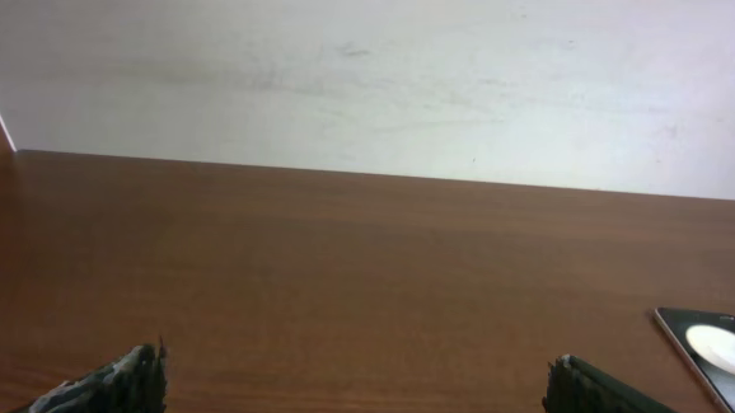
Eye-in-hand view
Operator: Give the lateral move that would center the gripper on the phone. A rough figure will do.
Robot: 297 mm right
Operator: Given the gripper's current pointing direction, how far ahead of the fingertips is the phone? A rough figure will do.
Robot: 188 mm
